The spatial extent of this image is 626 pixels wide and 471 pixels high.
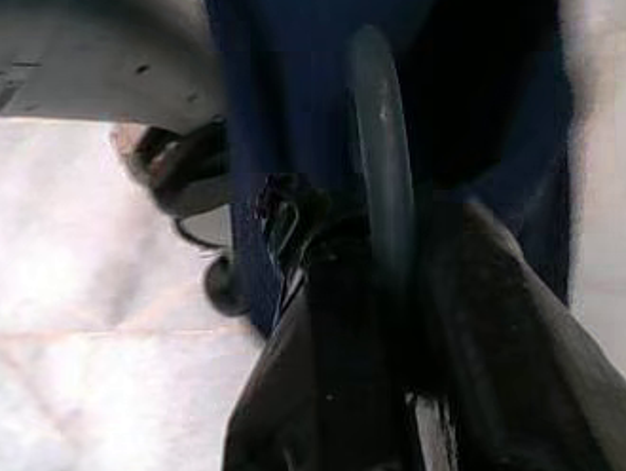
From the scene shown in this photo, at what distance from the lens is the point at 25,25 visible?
0.958ft

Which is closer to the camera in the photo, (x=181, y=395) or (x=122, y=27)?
(x=122, y=27)

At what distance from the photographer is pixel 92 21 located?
12.50 inches

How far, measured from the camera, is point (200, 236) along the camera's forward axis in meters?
0.540

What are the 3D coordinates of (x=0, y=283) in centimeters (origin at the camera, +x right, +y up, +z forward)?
(-36.2, -5.6, 88.8)

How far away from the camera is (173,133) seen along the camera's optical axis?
0.429 meters

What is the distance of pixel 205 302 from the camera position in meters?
0.807

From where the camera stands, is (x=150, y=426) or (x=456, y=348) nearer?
(x=456, y=348)

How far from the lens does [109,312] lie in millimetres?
836

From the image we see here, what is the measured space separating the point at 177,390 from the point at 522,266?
747mm

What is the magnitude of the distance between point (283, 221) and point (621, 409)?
4.4cm

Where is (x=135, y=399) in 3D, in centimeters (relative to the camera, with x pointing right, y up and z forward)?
(-18.5, -17.1, 79.5)

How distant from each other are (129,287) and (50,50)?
1.816 feet

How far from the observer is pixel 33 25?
0.294m

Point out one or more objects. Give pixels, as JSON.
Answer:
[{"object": "hanger hook", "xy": [380, 162]}]

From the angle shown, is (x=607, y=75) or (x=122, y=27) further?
(x=607, y=75)

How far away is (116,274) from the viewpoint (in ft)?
2.783

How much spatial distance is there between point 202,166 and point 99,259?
1.509ft
